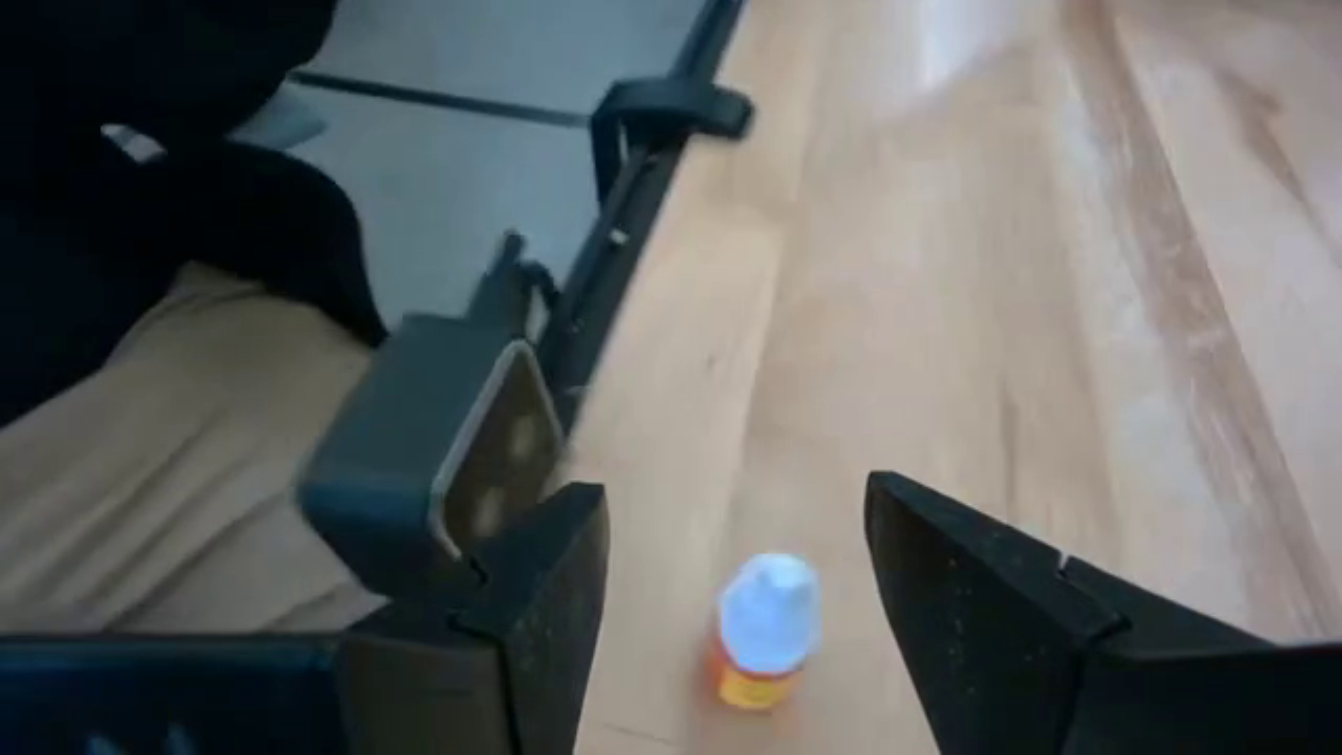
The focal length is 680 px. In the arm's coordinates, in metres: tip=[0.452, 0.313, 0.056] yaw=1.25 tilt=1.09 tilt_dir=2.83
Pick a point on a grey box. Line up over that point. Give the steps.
Grey box: pixel (451, 454)
Spot straight below the gripper: (728, 620)
Gap right in the picture ≈ -0.046 m
Gap up in the picture ≈ 0.006 m
Picture right, in the arm's axes = (cos(yaw), sin(yaw)) = (cos(1.25), sin(1.25)) = (0.315, 0.949)
Picture up, in the arm's axes = (-sin(yaw), cos(yaw)) = (-0.949, 0.315)
Move = gap right × picture right + gap up × picture up = -0.046 × (0.315, 0.949) + 0.006 × (-0.949, 0.315) = (-0.020, -0.042) m
Goal = tip + move = (0.452, 0.313) + (-0.020, -0.042) = (0.432, 0.271) m
Length of the move = √((-0.020)² + (-0.042)²) = 0.047 m
Already lined up (within 0.02 m)? 0.047 ≥ 0.02, so no
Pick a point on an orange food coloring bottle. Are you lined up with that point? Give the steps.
Orange food coloring bottle: pixel (762, 628)
Spot straight below the gripper: (728, 620)
Gap right in the picture ≈ 0.004 m
Gap up in the picture ≈ -0.015 m
Picture right, in the arm's axes = (cos(yaw), sin(yaw)) = (cos(1.25), sin(1.25)) = (0.315, 0.949)
Picture up, in the arm's axes = (-sin(yaw), cos(yaw)) = (-0.949, 0.315)
Move = gap right × picture right + gap up × picture up = 0.004 × (0.315, 0.949) + (-0.015) × (-0.949, 0.315) = (0.015, -0.001) m
Goal = tip + move = (0.452, 0.313) + (0.015, -0.001) = (0.467, 0.312) m
Length of the move = √(0.015² + (-0.001)²) = 0.015 m
Lined up (within 0.02 m)? 0.015 < 0.02, so yes
